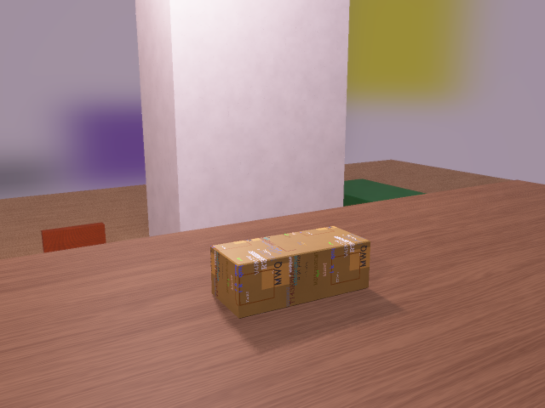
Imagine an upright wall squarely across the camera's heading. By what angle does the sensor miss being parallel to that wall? 13 degrees
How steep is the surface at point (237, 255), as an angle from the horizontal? 0 degrees
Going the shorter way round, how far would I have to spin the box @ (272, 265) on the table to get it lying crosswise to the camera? 29 degrees
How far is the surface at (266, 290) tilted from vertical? 0 degrees
